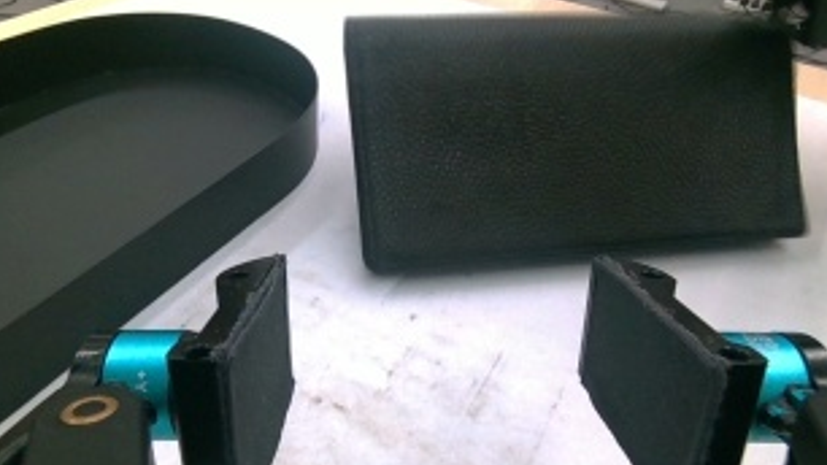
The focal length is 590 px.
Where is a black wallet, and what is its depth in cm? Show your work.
Pixel: (566, 136)
Edge pixels: (565, 17), (584, 254)
Size in the image = √((584 − 565)² + (254 − 17)²) = 238 px
Real size ≈ 9.1 cm
Depth = focal length × real size ÷ size in the image = 590 × 9.1 ÷ 238 = 22.6 cm
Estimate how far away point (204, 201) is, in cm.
20.5
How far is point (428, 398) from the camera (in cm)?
18.6
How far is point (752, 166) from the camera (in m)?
0.236
